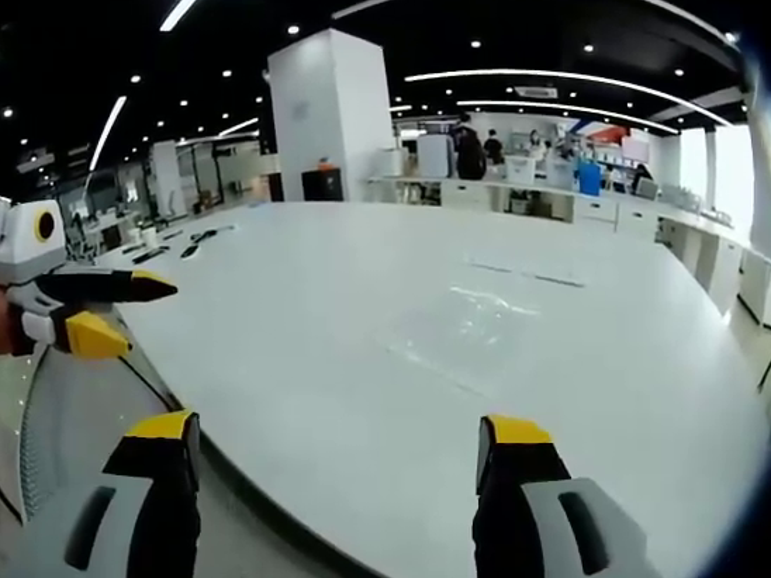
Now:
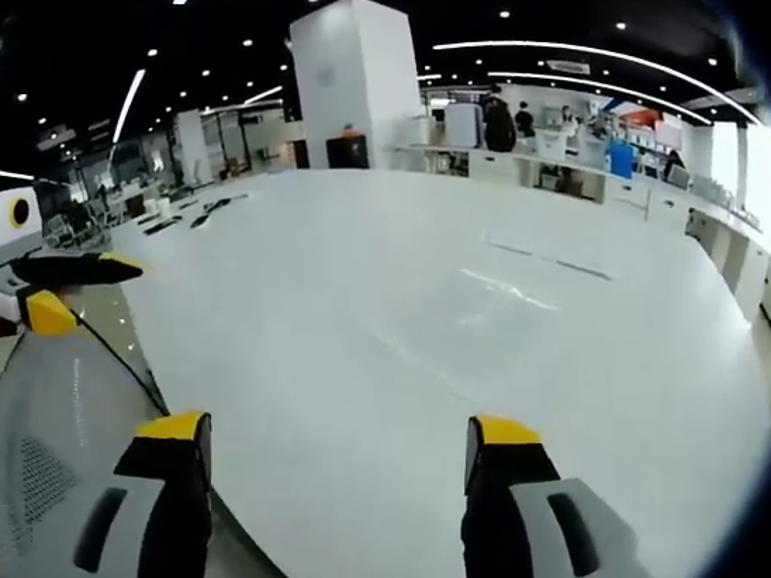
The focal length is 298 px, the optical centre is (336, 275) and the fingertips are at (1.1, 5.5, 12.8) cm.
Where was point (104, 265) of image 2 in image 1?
[138, 283]
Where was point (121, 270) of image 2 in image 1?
[155, 288]
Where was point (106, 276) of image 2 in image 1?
[139, 294]
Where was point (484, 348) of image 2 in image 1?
[480, 350]
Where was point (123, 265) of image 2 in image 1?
[157, 283]
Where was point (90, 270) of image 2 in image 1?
[124, 289]
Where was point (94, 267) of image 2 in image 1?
[128, 286]
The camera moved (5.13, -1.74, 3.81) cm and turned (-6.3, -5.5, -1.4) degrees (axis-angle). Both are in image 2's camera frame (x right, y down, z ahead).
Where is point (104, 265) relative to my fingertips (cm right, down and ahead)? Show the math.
Match in image 1: (138, 283)
Lens distortion: too large to triangulate
Depth ≈ 22.0 cm
Right of the camera ≈ -22.0 cm
Down from the camera ≈ -1.0 cm
From the fingertips = (right, down, depth) − fingertips = (-22.0, -1.0, 22.0) − (1.1, 5.5, 12.8) = (-23.1, -6.5, 9.2) cm
Between the fingers? no
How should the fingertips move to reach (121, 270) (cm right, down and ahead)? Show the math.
Match in image 1: (155, 288)
Lens distortion: too large to triangulate
Depth ≈ 22.9 cm
Right of the camera ≈ -20.3 cm
Down from the camera ≈ -0.5 cm
From the fingertips = (right, down, depth) − fingertips = (-20.3, -0.5, 22.9) − (1.1, 5.5, 12.8) = (-21.4, -6.0, 10.1) cm
Between the fingers? no
